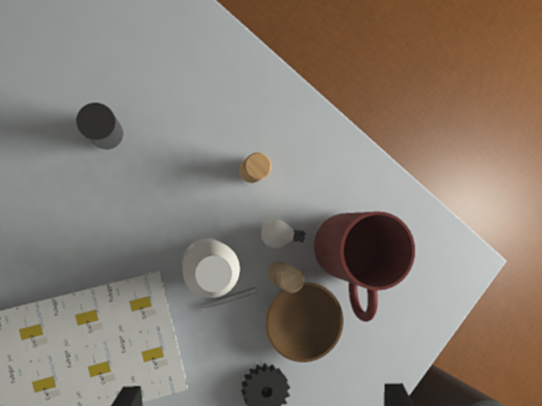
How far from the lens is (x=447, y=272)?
22.88 inches

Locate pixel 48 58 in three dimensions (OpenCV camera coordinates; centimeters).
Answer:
(-22.4, -14.6, 51.4)

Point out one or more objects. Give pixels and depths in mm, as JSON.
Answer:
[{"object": "mug", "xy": [365, 254], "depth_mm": 560}, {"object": "bowl", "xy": [304, 323], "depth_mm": 545}, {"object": "bulb", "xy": [281, 234], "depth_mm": 518}, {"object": "bottle", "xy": [210, 268], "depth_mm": 413}, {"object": "cylinder", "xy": [286, 276], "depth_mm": 480}]

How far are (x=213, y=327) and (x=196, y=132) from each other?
207 millimetres

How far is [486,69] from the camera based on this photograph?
57.00 inches

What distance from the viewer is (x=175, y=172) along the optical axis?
531mm

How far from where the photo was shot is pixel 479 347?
55.66 inches

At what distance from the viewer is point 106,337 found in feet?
1.635

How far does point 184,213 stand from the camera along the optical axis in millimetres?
531

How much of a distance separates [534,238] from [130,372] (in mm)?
1318

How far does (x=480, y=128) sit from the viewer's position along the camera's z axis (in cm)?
143.8

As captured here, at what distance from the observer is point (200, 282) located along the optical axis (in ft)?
1.348

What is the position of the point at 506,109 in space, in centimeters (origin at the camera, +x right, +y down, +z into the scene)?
(68.0, -26.9, 145.5)

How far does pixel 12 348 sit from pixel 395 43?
123.7 centimetres
